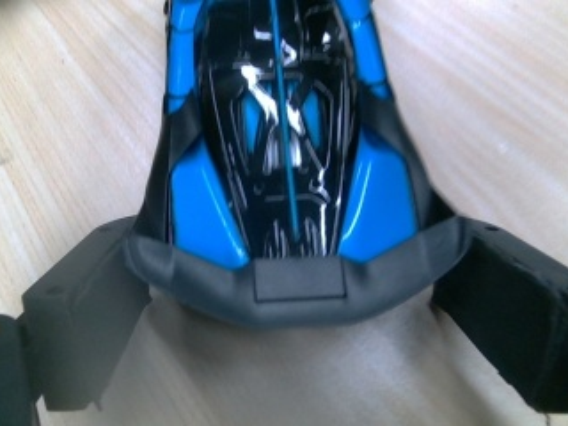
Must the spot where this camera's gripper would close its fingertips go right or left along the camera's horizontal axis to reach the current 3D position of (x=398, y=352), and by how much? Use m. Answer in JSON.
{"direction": "right", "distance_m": 0.028}

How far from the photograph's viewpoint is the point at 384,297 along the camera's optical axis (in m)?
0.074

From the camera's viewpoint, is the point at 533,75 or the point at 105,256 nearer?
the point at 105,256

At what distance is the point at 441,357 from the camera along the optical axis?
0.328 ft

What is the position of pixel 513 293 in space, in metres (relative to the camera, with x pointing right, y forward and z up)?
(0.040, 0.070, -0.014)

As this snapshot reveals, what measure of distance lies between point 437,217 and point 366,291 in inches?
0.76

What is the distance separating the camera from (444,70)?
139mm

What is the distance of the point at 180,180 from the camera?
80 millimetres

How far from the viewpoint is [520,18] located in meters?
0.150

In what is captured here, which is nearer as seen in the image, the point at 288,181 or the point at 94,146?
the point at 288,181

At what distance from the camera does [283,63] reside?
96 millimetres

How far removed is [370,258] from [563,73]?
0.375 feet

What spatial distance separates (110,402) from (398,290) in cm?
7.5

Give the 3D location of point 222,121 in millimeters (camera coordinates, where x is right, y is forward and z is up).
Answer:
(-15, 92, 22)

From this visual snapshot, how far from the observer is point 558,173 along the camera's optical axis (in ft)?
0.403

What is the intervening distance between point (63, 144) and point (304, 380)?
0.349 ft

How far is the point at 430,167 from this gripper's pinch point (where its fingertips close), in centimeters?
5.0

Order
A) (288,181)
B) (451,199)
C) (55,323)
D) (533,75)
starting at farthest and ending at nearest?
(533,75) → (451,199) → (288,181) → (55,323)

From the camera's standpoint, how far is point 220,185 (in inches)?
3.43

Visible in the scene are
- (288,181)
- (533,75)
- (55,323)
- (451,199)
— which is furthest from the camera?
(533,75)

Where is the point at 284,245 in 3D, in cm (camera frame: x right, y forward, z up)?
(0.0, 8.2, -0.7)

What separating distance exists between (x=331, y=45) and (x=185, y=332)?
0.083 meters

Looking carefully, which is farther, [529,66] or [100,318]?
[529,66]

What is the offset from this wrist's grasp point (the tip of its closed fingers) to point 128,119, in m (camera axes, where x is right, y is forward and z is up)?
(-0.054, 0.016, 0.038)

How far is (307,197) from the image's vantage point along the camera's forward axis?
86 mm

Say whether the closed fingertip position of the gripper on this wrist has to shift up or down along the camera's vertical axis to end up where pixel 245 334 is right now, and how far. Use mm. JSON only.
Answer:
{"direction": "down", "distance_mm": 26}

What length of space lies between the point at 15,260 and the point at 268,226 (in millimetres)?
80
